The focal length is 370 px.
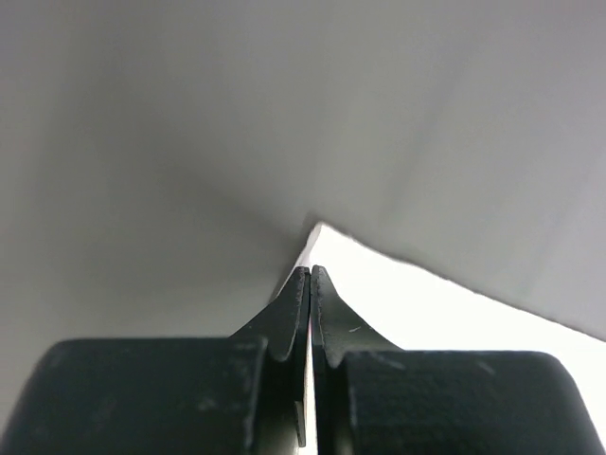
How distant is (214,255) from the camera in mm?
141

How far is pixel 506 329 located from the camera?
0.222 m

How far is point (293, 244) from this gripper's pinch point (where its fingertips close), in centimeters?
1.5

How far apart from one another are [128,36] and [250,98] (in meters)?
0.042

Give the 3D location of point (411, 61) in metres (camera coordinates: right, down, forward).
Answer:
(0.043, -0.070, 0.153)

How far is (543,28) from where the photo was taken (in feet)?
0.578

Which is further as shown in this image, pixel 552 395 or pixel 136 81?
pixel 136 81

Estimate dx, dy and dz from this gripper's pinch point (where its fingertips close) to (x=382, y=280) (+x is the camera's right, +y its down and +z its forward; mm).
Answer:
(34, 6, 26)

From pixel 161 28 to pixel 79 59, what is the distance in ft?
0.086

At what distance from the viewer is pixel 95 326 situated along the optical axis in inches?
5.12

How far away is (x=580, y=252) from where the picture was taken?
23.4 centimetres

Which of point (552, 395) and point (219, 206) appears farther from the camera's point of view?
point (219, 206)

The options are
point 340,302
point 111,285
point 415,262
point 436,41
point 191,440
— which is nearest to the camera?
point 191,440

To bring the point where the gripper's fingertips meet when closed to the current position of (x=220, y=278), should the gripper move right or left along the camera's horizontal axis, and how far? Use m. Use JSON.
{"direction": "left", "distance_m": 0.035}

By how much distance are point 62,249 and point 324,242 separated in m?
0.095

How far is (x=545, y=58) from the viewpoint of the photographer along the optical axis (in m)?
0.181

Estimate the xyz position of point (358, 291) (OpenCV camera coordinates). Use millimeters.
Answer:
(23, 29, 172)

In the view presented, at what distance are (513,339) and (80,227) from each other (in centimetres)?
24.1

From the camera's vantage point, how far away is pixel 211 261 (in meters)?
0.141

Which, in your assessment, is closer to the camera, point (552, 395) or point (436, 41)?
point (552, 395)

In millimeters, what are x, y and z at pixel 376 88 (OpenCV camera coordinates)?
(28, -57, 150)

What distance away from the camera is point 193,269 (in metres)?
0.139

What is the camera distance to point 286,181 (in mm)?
145

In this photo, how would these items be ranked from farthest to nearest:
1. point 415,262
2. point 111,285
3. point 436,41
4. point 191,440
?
1. point 415,262
2. point 436,41
3. point 111,285
4. point 191,440

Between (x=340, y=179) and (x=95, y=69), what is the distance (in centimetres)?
9.4

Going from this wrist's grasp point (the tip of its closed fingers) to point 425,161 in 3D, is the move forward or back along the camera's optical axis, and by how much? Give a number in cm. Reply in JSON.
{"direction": "forward", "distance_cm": 2.0}

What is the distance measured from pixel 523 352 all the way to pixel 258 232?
0.119 m
